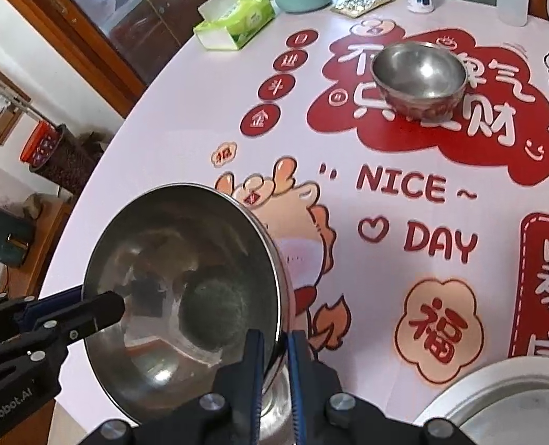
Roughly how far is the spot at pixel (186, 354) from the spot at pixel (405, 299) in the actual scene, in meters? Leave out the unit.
0.187
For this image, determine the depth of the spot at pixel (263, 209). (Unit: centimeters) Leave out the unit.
34.7
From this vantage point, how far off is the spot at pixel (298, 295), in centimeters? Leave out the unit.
29.3
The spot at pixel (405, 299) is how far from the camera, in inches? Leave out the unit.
10.1
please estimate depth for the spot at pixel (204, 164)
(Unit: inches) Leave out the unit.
16.2
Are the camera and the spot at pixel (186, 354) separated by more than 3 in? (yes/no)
Yes
